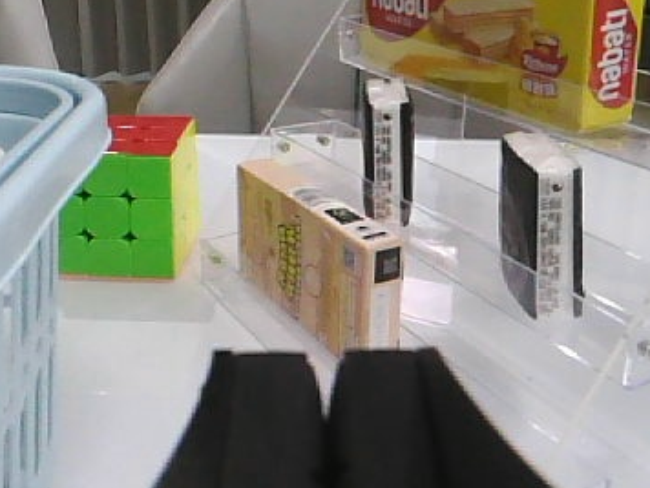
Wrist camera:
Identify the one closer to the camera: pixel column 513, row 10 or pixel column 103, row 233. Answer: pixel column 513, row 10
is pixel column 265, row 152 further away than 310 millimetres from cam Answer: Yes
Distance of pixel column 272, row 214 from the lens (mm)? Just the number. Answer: 542
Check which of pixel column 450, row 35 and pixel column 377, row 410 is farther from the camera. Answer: pixel column 450, row 35
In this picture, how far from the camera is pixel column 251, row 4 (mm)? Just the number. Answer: 1069
